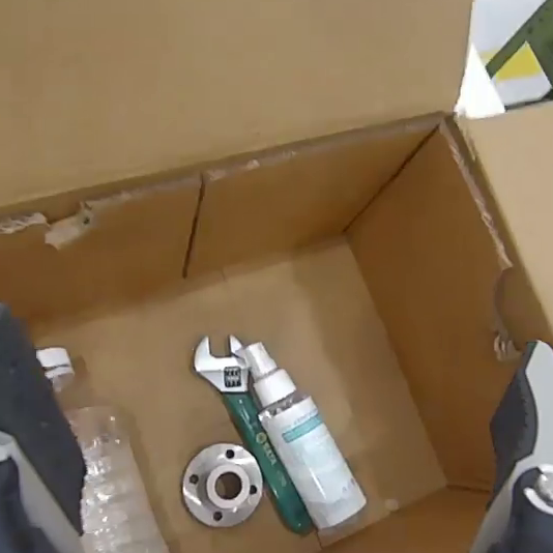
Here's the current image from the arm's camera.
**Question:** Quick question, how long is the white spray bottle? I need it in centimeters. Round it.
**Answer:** roughly 14 cm

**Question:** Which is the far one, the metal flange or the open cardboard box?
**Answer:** the metal flange

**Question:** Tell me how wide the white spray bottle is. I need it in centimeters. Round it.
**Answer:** roughly 4 cm

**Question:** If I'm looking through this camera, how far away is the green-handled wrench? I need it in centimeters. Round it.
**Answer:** roughly 35 cm

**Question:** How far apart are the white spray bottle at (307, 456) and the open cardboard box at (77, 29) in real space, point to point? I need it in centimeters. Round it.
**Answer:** roughly 26 cm

